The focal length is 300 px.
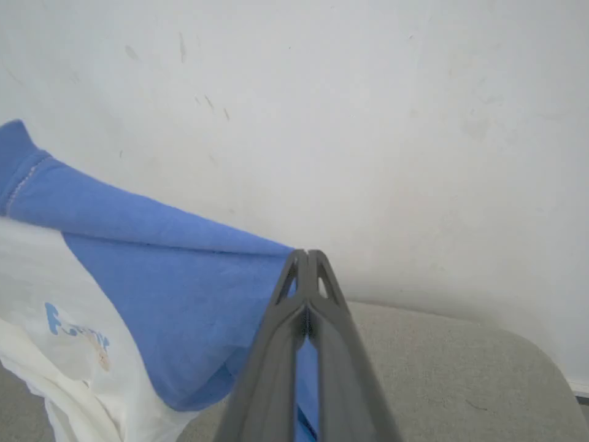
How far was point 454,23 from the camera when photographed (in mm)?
245

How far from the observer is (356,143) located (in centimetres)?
34.1

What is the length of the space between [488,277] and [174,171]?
0.489 meters

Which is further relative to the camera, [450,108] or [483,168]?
[483,168]

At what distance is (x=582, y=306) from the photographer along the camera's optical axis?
0.455 metres

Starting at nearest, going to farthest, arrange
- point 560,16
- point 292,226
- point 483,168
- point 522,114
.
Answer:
point 560,16
point 522,114
point 483,168
point 292,226

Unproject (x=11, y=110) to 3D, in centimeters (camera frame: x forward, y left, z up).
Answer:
(40.8, 38.2, 14.9)

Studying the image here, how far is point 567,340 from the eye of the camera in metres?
0.493

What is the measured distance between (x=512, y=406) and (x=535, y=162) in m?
0.259

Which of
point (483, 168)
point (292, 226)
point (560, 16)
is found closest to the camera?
point (560, 16)

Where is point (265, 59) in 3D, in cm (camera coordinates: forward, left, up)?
(29.8, 2.8, 16.0)

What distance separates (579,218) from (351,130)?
0.997 feet

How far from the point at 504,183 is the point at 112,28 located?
45.6 centimetres

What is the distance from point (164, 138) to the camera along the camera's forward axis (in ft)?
1.282

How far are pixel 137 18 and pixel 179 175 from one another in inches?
7.46

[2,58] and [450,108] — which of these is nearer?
[450,108]

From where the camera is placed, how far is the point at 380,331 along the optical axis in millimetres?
362

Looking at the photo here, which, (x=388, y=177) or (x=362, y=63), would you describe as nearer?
(x=362, y=63)

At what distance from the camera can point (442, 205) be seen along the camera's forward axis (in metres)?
0.375

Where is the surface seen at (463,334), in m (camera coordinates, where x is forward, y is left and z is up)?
(0.361, -0.208, -0.140)

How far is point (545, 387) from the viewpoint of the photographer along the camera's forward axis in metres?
0.316

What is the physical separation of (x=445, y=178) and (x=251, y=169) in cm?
23.9

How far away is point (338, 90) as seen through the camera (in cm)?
30.4
